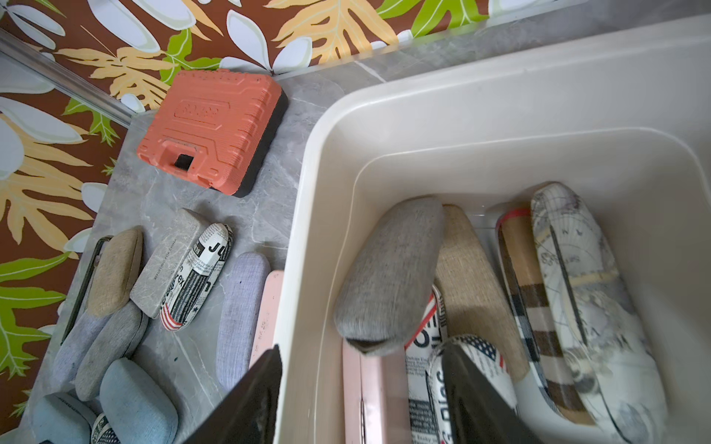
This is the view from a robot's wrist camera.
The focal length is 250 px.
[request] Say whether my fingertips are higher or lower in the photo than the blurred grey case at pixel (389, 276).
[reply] lower
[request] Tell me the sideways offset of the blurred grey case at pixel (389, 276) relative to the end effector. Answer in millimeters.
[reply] right 21
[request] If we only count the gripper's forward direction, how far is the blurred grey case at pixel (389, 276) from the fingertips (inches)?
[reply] 2.5
